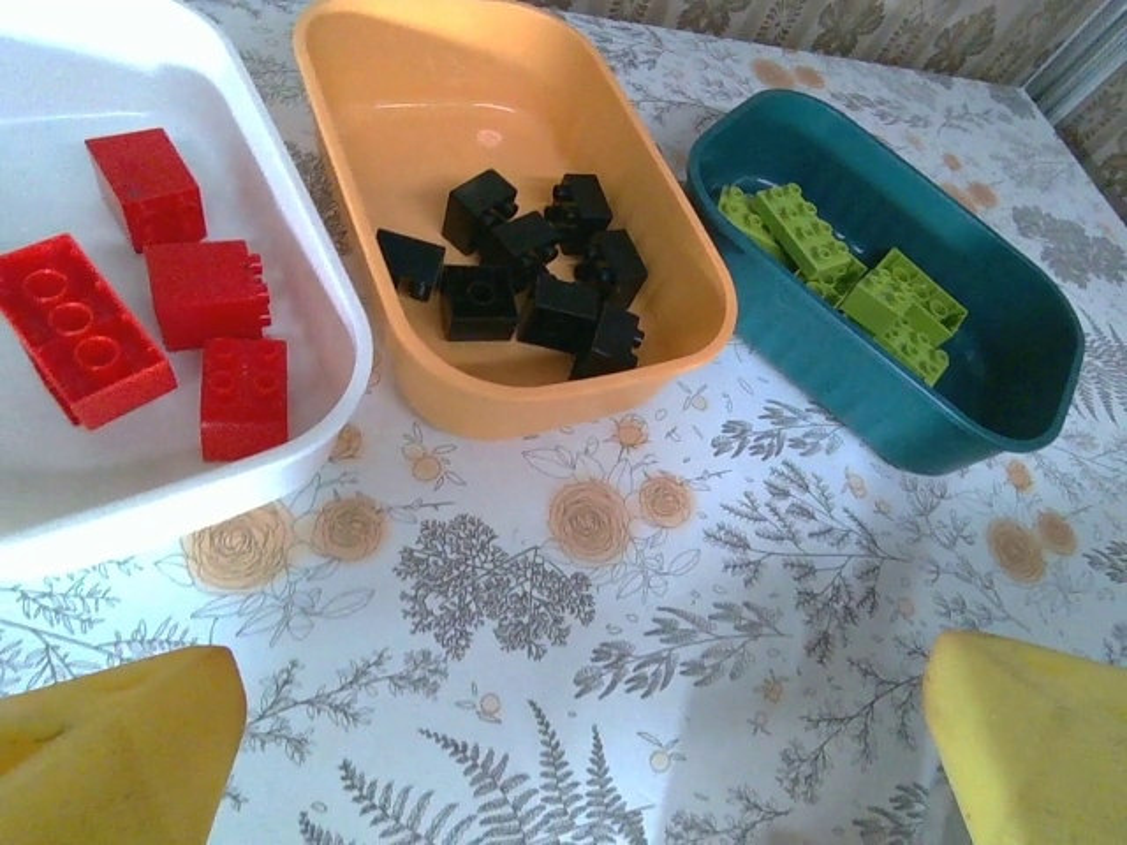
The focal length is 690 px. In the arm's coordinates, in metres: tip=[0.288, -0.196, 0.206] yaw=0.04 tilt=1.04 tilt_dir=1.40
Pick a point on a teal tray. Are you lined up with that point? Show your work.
Teal tray: pixel (1059, 337)
Where the gripper would land if lowered straight down: (410, 780)
Error right in the image ≈ 0.348 m
Error up in the image ≈ 0.233 m
Image right, in the arm's axes = (cos(yaw), sin(yaw)) = (cos(0.04), sin(0.04)) = (0.999, 0.040)
Image up, in the arm's axes = (-sin(yaw), cos(yaw)) = (-0.040, 0.999)
Move = error right × image right + error up × image up = 0.348 × (0.999, 0.040) + 0.233 × (-0.040, 0.999) = (0.338, 0.247) m
Target = tip + move = (0.288, -0.196) + (0.338, 0.247) = (0.626, 0.051) m
Length of the move = √(0.338² + 0.247²) = 0.419 m
Lined up (within 0.02 m)? 0.419 ≥ 0.02, so no
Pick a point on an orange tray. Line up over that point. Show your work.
Orange tray: pixel (705, 317)
Where the gripper would land if lowered straight down: (410, 780)
Error right in the image ≈ 0.111 m
Error up in the image ≈ 0.196 m
Image right, in the arm's axes = (cos(yaw), sin(yaw)) = (cos(0.04), sin(0.04)) = (0.999, 0.040)
Image up, in the arm's axes = (-sin(yaw), cos(yaw)) = (-0.040, 0.999)
Move = error right × image right + error up × image up = 0.111 × (0.999, 0.040) + 0.196 × (-0.040, 0.999) = (0.103, 0.200) m
Target = tip + move = (0.288, -0.196) + (0.103, 0.200) = (0.391, 0.004) m
Length of the move = √(0.103² + 0.200²) = 0.225 m
Already lined up (within 0.02 m)? 0.225 ≥ 0.02, so no
